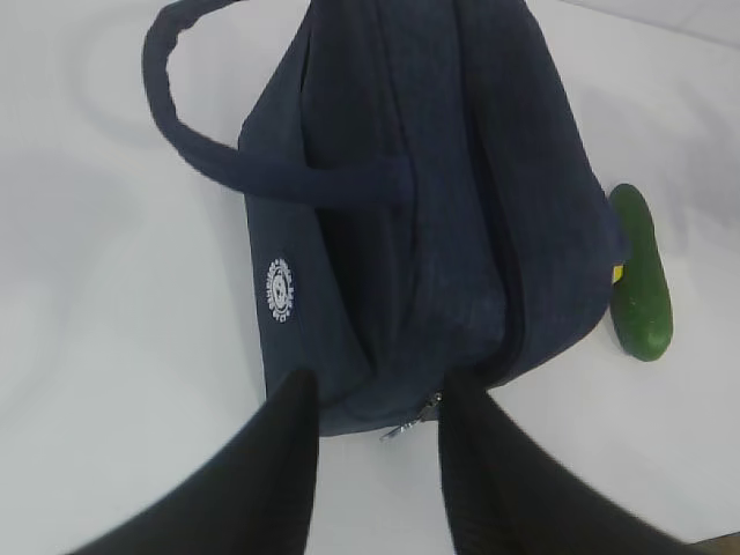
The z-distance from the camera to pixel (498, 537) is 72 mm.
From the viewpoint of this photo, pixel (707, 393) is 491 mm away.
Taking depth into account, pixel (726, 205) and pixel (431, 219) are 560 mm apart.
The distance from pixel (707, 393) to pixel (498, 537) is 506 mm.
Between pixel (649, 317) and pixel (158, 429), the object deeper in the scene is pixel (649, 317).
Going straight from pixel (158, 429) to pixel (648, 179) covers 518 mm.
